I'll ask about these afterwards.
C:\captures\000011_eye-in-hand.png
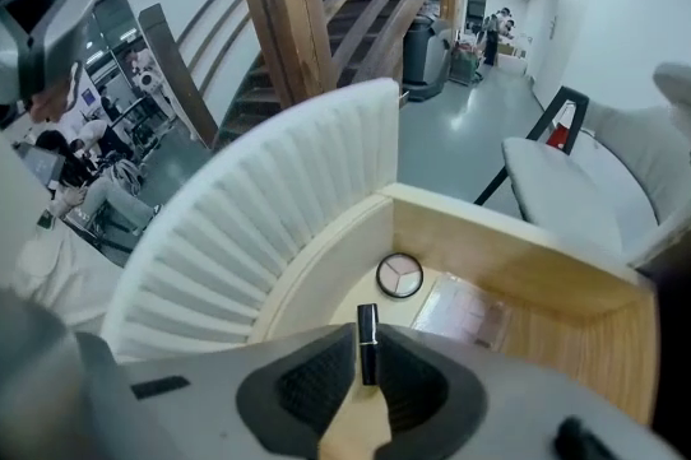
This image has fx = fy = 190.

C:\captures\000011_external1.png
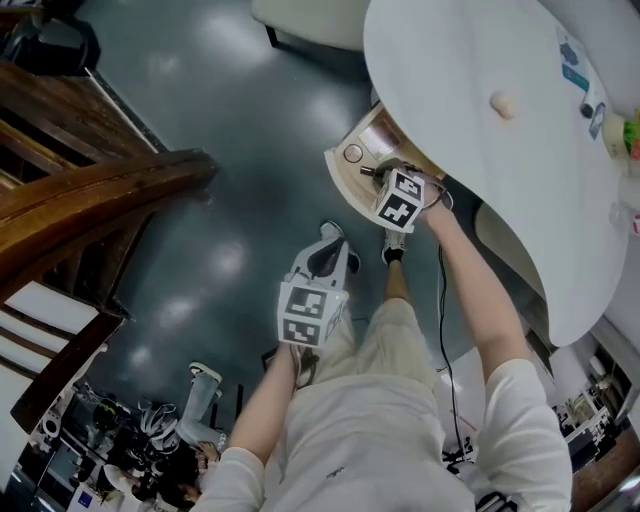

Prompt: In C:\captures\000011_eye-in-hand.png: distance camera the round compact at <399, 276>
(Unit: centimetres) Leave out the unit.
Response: 20

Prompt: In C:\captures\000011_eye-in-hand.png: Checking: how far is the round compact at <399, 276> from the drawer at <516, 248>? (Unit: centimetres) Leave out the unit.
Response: 11

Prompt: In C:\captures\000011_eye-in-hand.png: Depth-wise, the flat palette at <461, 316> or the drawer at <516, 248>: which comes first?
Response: drawer

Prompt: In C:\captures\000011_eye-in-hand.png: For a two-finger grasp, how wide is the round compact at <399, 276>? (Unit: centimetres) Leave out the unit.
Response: 5

